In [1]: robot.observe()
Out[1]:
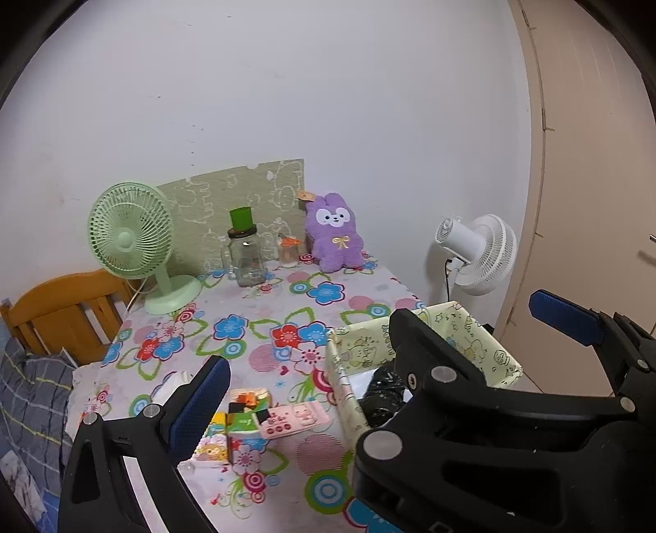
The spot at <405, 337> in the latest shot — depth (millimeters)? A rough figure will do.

90 mm

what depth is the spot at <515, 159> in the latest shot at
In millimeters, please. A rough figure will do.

803 mm

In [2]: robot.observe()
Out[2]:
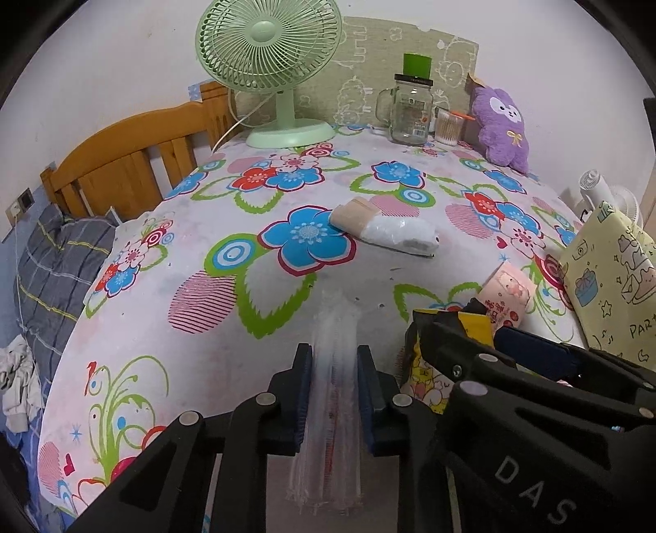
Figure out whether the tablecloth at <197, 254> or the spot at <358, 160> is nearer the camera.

the tablecloth at <197, 254>

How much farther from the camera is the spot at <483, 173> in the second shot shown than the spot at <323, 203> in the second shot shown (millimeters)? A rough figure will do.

97 mm

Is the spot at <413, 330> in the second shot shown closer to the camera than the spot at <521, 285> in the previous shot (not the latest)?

yep

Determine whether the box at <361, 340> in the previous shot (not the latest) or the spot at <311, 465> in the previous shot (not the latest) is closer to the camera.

the spot at <311, 465> in the previous shot (not the latest)

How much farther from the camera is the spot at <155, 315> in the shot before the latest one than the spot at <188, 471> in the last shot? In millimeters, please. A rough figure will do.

461 mm

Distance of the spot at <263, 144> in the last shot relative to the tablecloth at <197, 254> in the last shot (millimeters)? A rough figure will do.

286 mm

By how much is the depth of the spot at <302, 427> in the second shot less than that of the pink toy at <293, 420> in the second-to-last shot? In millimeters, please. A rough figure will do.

202 mm

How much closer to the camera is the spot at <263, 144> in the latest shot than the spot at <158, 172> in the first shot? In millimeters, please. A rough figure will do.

126 mm

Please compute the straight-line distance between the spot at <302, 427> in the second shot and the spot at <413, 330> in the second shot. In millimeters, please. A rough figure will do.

76 mm

